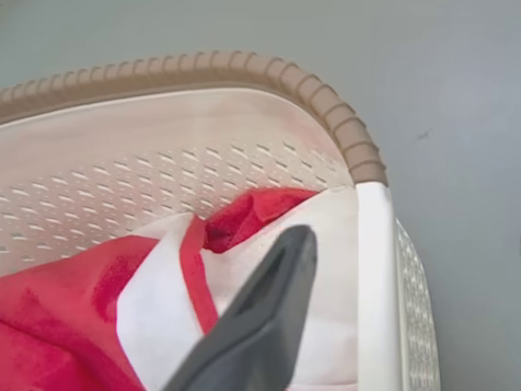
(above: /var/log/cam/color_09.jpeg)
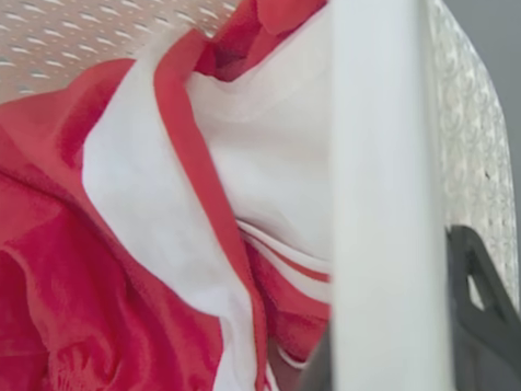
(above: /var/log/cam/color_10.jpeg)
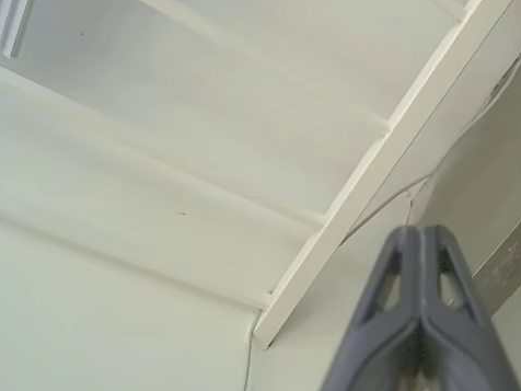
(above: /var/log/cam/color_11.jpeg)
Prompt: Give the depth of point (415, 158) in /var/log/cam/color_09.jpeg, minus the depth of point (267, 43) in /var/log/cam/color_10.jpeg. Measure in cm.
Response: 11.6

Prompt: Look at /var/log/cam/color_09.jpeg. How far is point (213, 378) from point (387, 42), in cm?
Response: 26.3

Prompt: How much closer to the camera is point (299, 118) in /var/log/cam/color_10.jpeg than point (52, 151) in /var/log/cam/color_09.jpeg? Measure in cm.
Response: 8.5

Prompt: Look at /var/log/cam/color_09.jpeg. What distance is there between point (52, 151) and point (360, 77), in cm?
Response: 15.9

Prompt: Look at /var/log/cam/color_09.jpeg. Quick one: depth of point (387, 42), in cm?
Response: 29.9

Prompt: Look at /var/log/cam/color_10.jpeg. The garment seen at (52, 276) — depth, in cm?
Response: 19.4

